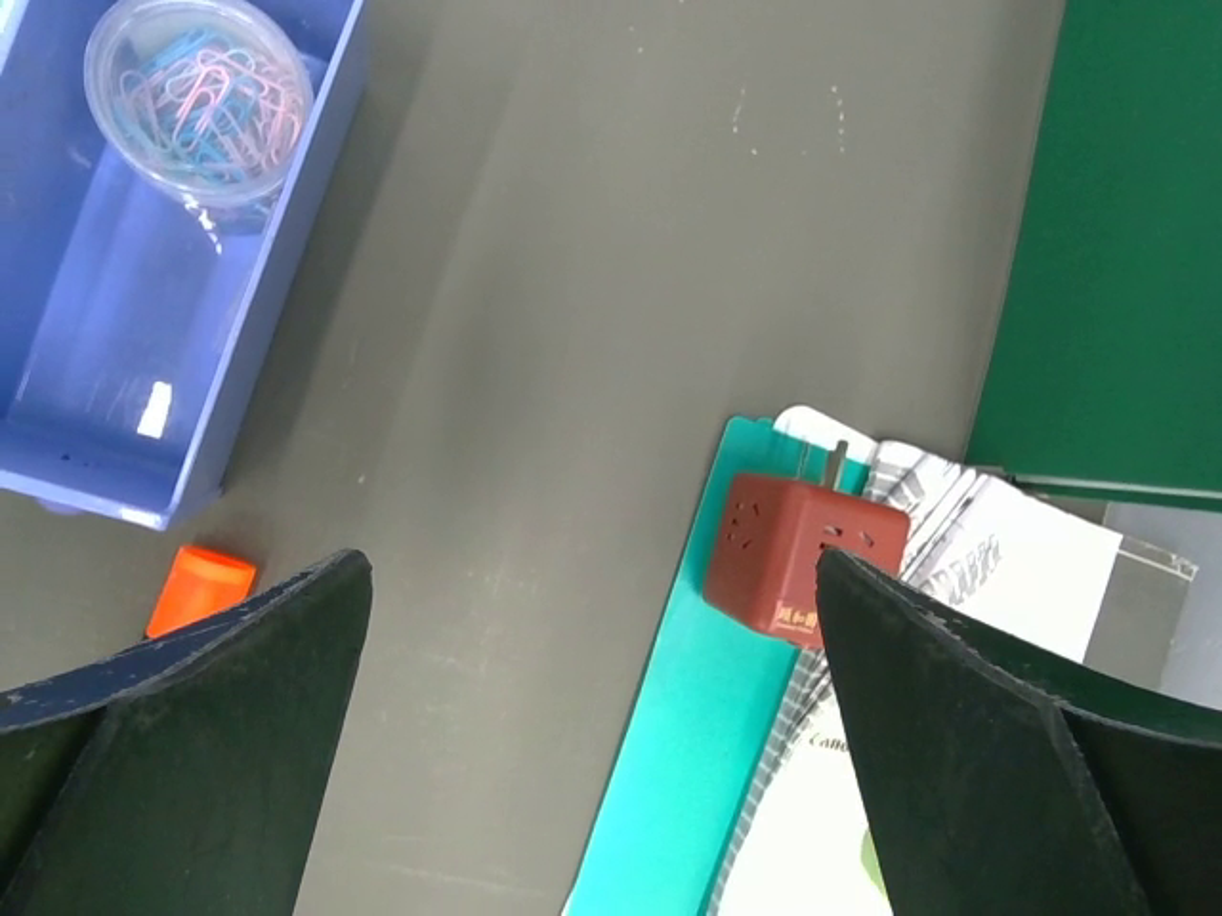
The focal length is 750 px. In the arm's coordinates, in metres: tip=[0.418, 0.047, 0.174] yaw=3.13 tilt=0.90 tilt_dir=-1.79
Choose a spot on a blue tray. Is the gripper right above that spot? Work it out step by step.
Blue tray: at (138, 310)
Spot straight below the gripper: (494, 513)
Gap right in the picture ~ -0.127 m
Gap up in the picture ~ 0.073 m
Picture right, in the arm's axes = (cos(yaw), sin(yaw)) = (cos(3.13), sin(3.13)) = (-1.000, 0.012)
Picture up, in the arm's axes = (-sin(yaw), cos(yaw)) = (-0.012, -1.000)
Move = gap right * picture right + gap up * picture up = -0.127 * (-1.000, 0.012) + 0.073 * (-0.012, -1.000) = (0.126, -0.075) m
Target = tip + move = (0.418, 0.047) + (0.126, -0.075) = (0.544, -0.028) m
Length of the move = sqrt(0.126**2 + (-0.075)**2) = 0.147 m
Lined up (within 0.02 m)? 0.147 >= 0.02, so no
